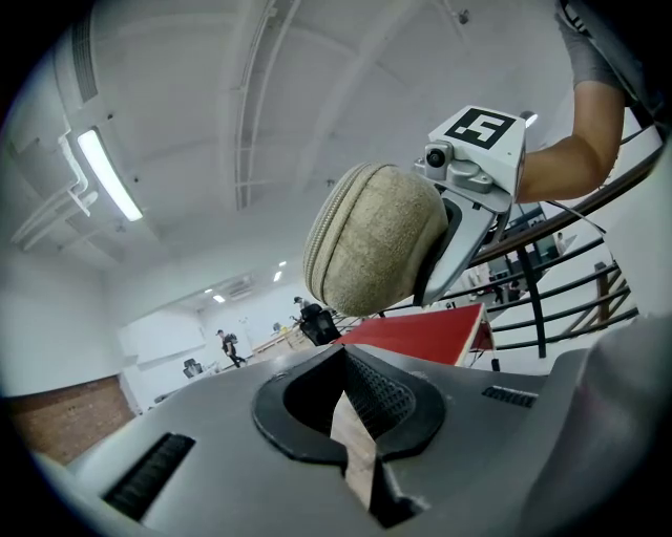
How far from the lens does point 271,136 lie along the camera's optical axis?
2.139 meters

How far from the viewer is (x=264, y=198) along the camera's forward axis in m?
3.510

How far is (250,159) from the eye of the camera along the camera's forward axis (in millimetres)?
2155

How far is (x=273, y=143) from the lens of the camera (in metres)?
2.279

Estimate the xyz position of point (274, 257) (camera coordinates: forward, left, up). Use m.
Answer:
(3.352, 1.482, 0.201)

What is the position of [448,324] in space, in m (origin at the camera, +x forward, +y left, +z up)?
(0.965, -0.751, -0.410)

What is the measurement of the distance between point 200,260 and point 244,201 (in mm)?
1542

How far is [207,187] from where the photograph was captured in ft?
7.128

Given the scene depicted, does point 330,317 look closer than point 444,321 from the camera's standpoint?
No

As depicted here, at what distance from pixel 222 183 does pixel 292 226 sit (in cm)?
185.0

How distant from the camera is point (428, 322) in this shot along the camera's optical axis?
1162 millimetres

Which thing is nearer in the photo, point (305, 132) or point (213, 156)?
point (213, 156)

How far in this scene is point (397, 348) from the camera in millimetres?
1047

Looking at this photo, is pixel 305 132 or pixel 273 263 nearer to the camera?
pixel 305 132

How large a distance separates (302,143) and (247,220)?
2.055m

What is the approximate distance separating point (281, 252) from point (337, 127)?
285.7cm

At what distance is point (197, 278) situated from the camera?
95.99 inches

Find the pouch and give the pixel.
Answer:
[379,239]
